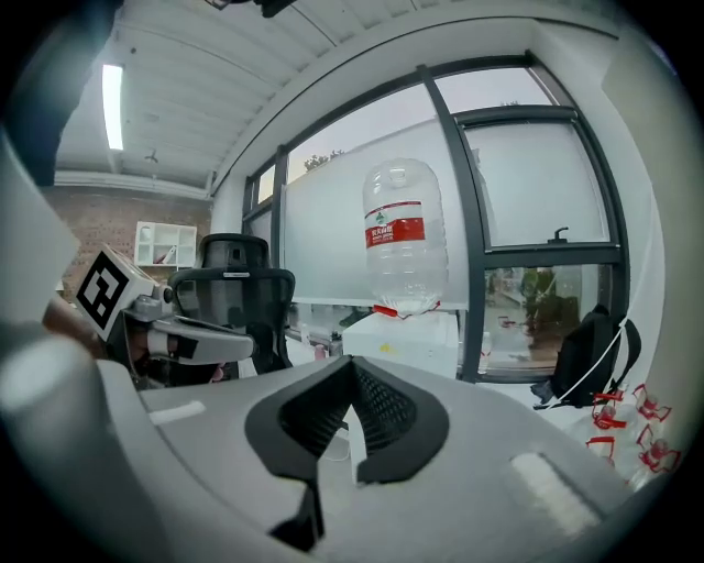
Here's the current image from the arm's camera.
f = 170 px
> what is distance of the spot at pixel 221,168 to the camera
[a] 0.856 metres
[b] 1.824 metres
b
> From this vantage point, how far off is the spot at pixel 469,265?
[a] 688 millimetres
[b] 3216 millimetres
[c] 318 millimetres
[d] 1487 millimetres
a
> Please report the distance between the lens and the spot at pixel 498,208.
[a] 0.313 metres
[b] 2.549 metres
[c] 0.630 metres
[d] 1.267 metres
c
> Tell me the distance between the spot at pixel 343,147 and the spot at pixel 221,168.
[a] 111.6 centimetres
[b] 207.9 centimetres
b
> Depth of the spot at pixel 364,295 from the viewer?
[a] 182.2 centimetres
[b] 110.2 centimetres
b
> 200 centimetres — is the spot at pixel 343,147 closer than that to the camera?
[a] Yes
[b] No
a
